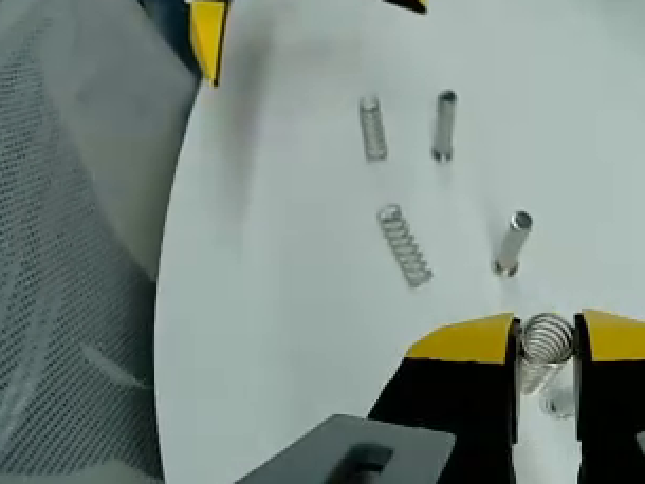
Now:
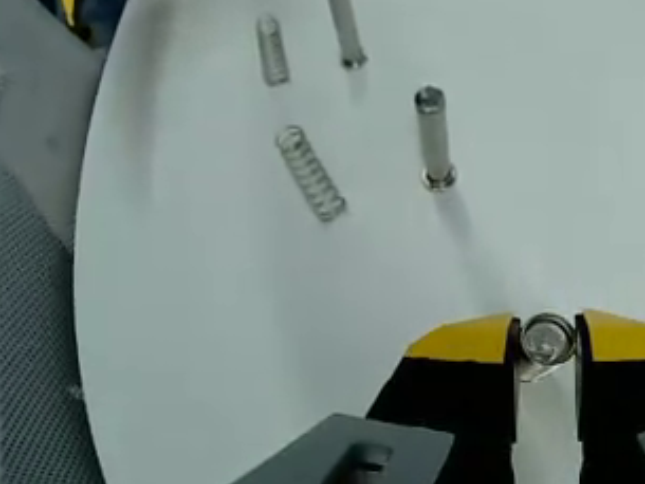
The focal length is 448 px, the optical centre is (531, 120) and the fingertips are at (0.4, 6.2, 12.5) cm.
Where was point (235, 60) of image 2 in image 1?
[337, 127]
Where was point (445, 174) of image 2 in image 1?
[511, 266]
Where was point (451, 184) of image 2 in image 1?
[513, 274]
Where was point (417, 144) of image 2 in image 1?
[489, 235]
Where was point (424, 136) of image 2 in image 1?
[502, 237]
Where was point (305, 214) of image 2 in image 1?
[398, 278]
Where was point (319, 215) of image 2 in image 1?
[408, 280]
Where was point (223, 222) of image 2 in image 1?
[323, 269]
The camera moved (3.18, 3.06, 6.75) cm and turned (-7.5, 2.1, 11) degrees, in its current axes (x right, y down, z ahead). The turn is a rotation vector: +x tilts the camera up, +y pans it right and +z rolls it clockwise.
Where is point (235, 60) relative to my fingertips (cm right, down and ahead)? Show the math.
Same point in image 1: (337, 127)
Lens distortion: too large to triangulate
Depth ≈ 24.0 cm
Right of the camera ≈ -18.9 cm
Down from the camera ≈ -3.9 cm
From the fingertips = (right, down, depth) − fingertips = (-18.9, -3.9, 24.0) − (0.4, 6.2, 12.5) = (-19.3, -10.1, 11.5) cm
Would closing now pinch that exact spot? no
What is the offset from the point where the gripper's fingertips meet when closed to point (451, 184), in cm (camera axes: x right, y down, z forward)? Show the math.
Same point in image 1: (513, 274)
Lens distortion: small
Without the rotation = (513, 274) rotated by (7.5, -2.1, -11) degrees = (521, 213)
Shift in x = 521 − 451 = 70 px
Pixels from centre = 521 − 531 = -10 px
Depth = (focal length × move right − pixels from centre × move ahead) / shift = (448 × 3.18 − (-10) × 6.75) / 70 = (1424.64 − (-67.5)) / 70 = 1492.14 / 70 = 21.3 cm
Right of the camera = (x − centre x) × depth / focal length = (451 − 531) × 21.3 / 448 = -3.8 cm
Down from the camera = (y − centre y) × depth / focal length = (184 − 120) × 21.3 / 448 = 3.0 cm
From the fingertips = (right, down, depth) − fingertips = (-3.8, 3.0, 21.3) − (0.4, 6.2, 12.5) = (-4.2, -3.2, 8.8) cm
Would closing now pinch that exact spot? no
